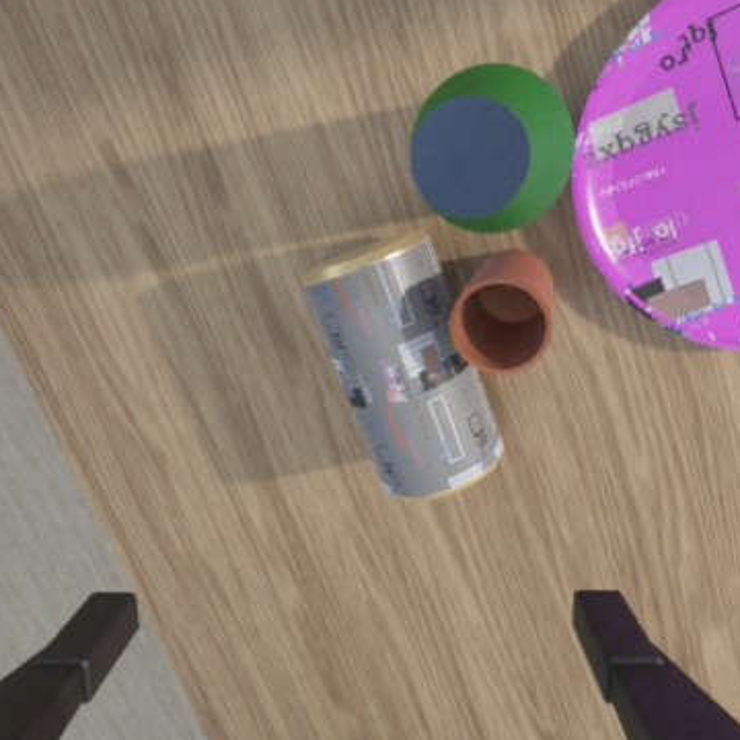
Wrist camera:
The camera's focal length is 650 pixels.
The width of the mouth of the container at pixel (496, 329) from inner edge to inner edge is 0.037 meters.
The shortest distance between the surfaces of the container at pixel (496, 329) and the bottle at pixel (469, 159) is 0.024 meters.
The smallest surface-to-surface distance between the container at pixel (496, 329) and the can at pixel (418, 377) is 0.005 meters.
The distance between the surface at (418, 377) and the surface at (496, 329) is 0.053 meters.
